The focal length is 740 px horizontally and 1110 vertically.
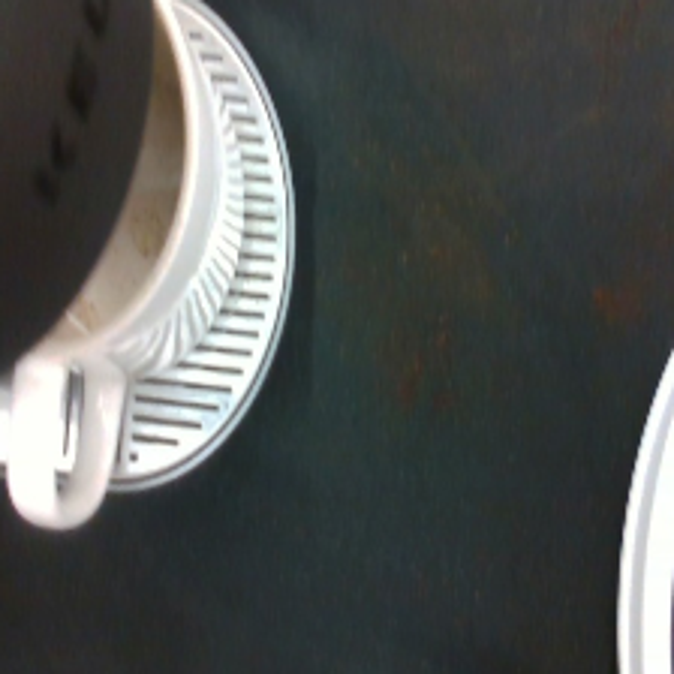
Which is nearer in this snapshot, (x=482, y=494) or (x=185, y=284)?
(x=185, y=284)

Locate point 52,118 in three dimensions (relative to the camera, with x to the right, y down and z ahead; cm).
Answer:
(-4.7, -2.3, 11.8)

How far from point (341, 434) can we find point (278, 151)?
3.62 inches

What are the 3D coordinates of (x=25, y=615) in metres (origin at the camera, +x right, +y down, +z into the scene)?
(-0.146, 0.084, 0.340)

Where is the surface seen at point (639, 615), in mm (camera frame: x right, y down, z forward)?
(131, 83, 336)

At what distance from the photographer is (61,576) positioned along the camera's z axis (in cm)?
34.1

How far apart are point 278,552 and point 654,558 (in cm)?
16.9

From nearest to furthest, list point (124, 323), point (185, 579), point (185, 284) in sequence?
point (124, 323), point (185, 284), point (185, 579)

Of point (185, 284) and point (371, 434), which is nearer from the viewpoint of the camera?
point (185, 284)

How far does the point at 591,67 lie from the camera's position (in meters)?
0.356

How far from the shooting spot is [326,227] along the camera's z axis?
35.1 centimetres

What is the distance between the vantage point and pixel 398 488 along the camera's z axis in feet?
1.137

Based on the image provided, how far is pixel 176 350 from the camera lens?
1.002 feet

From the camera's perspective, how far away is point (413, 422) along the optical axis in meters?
0.348

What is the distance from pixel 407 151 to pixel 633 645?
182mm

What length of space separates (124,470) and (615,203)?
240mm

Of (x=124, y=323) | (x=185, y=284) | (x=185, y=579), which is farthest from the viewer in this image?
(x=185, y=579)

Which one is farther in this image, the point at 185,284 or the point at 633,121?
the point at 633,121

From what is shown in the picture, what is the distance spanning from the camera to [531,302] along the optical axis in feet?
1.152

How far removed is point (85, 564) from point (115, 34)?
0.808ft

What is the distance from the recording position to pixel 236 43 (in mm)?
332

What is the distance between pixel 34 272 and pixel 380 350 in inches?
9.06

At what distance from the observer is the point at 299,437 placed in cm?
34.7
